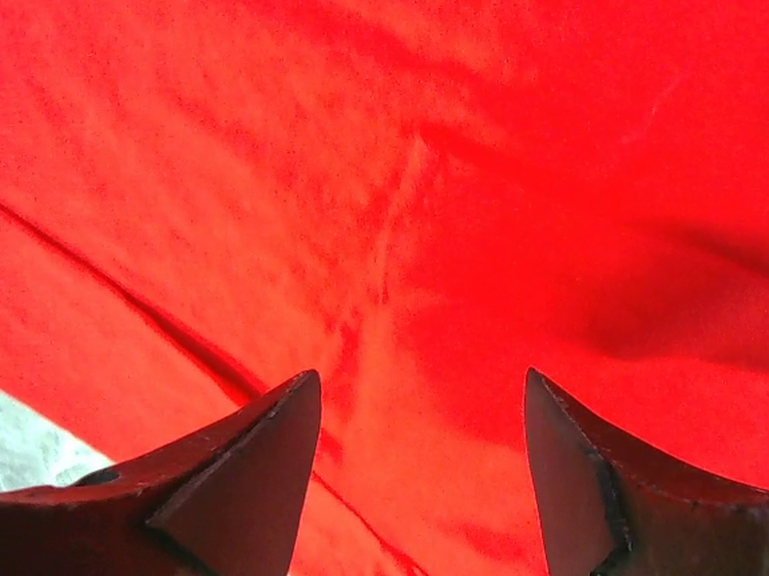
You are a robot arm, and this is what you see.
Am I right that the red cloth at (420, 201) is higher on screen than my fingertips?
Yes.
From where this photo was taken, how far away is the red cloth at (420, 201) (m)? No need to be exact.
It's roughly 0.18 metres from the lens.
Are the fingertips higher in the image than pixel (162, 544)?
Yes.
